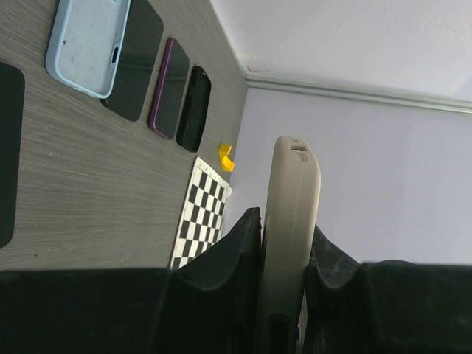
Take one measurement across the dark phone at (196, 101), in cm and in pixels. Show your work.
Real size ≈ 15.5 cm
Edges: (186, 149), (204, 71)
Apparent size = √((204 - 186)² + (149 - 71)²) = 80 px
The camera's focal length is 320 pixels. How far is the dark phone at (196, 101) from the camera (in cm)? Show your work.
Depth = focal length × real size / apparent size = 320 × 15.5 / 80 = 62.0 cm
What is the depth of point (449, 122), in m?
0.922
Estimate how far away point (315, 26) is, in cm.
66.0
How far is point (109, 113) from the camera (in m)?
0.373
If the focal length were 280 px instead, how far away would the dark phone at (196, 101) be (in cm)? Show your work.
Depth = focal length × real size / apparent size = 280 × 15.5 / 80 = 54.2 cm
